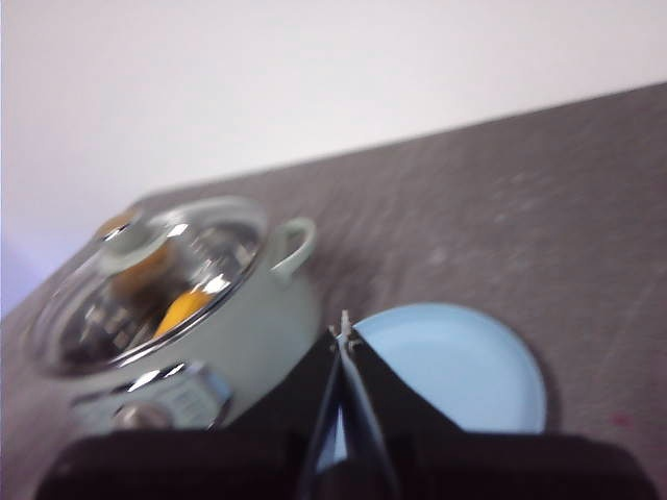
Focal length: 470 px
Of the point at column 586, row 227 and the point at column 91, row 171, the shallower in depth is the point at column 586, row 227.
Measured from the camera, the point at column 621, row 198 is 480mm away.
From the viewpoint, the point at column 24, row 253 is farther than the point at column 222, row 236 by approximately 737mm.
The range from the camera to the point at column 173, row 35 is 808mm.
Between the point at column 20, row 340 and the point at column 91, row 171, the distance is 479mm.
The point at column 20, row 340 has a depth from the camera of 733mm.
